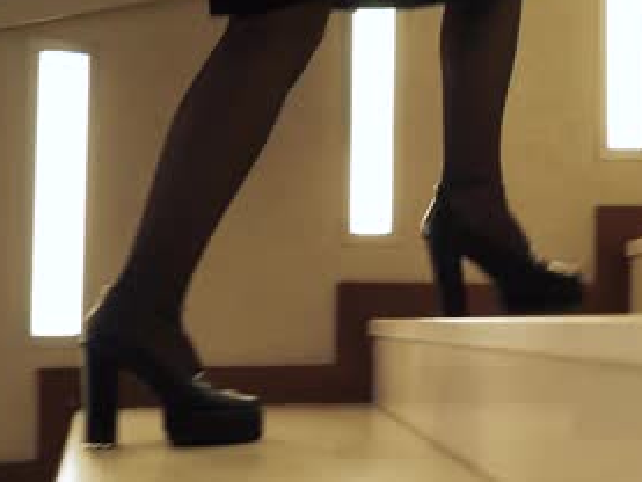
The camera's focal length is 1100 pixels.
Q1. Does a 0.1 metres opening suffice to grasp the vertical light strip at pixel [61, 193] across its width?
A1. yes

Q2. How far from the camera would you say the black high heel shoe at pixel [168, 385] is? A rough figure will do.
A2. ~1.1 metres

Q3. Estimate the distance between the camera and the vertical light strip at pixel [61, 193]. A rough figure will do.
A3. ~1.7 metres

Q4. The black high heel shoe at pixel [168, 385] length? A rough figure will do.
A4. ~0.2 metres

